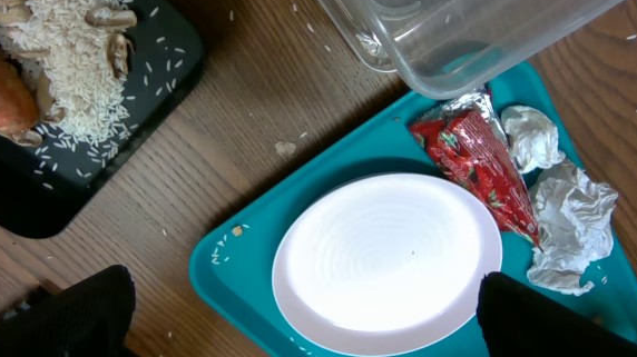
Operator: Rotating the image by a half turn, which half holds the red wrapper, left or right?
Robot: left
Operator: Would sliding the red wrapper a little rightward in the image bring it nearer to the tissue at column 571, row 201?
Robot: yes
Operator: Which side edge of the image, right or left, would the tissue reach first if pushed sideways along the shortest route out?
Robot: right
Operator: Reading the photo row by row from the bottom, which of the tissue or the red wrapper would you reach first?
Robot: the tissue
